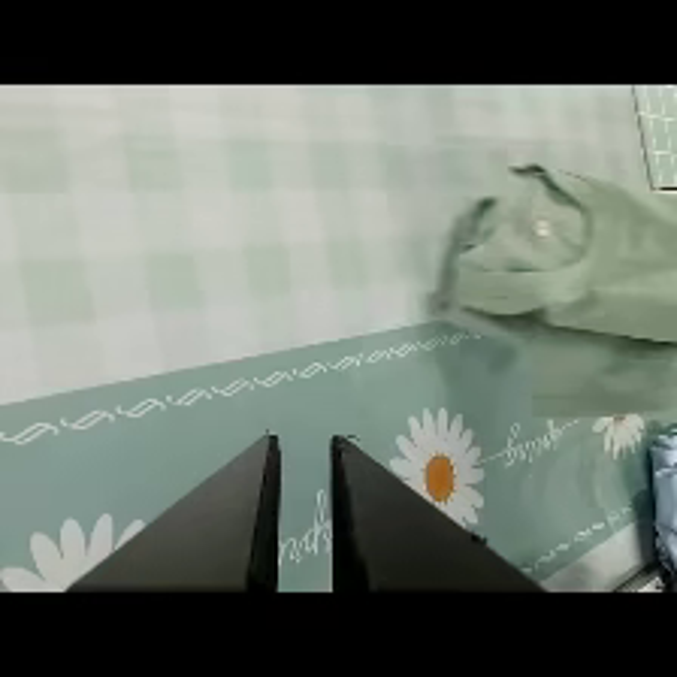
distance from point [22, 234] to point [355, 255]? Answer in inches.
Close to 9.9in.
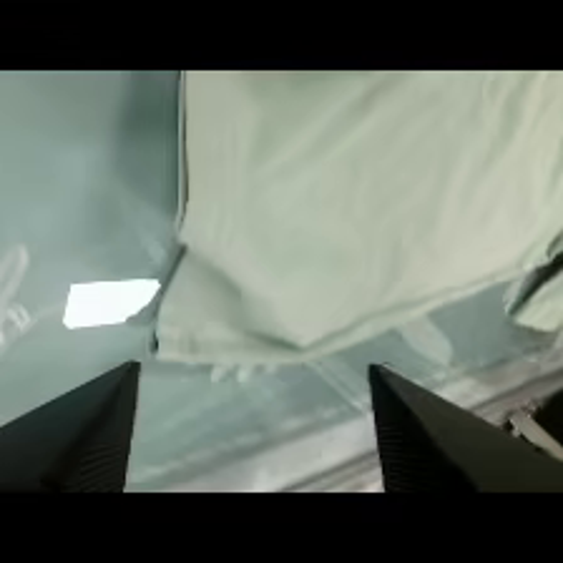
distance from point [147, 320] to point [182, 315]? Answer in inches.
Close to 0.7in.
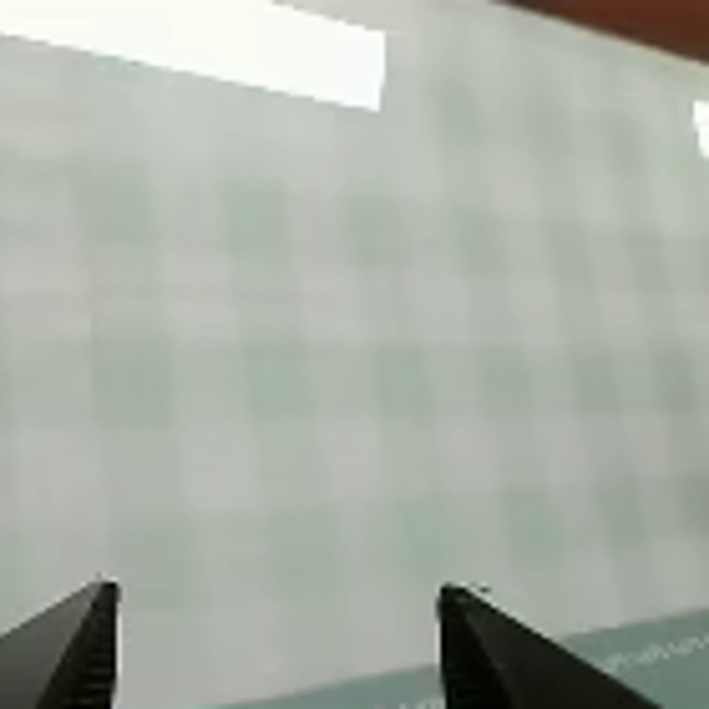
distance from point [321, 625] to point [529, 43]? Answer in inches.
Close to 15.7in.
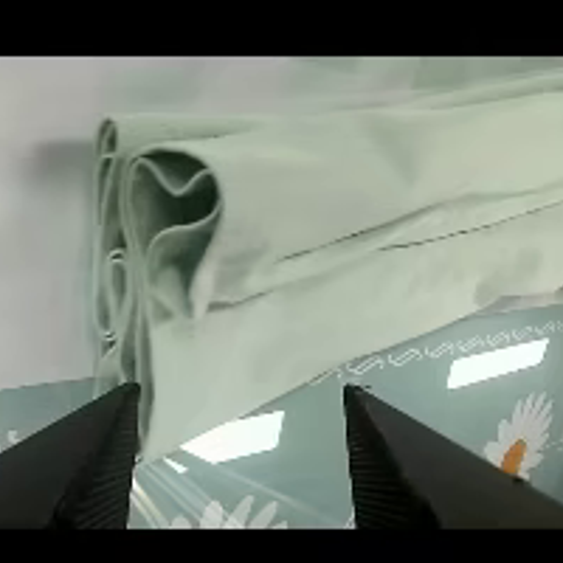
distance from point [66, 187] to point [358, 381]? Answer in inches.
Close to 7.3in.
